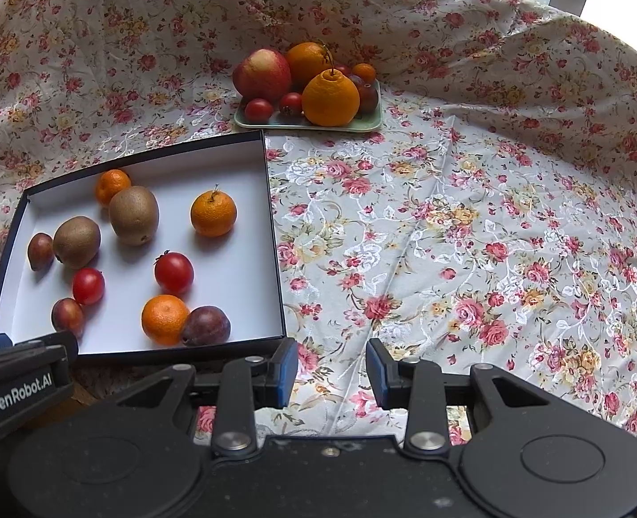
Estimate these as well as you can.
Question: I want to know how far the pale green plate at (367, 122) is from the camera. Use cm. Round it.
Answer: 39 centimetres

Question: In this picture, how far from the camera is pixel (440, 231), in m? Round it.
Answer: 0.30 metres

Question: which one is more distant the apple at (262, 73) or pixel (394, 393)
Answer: the apple at (262, 73)

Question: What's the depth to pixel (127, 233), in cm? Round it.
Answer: 27 centimetres

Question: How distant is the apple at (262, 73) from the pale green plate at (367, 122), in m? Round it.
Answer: 0.14 metres

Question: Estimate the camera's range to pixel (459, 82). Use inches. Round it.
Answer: 15 inches

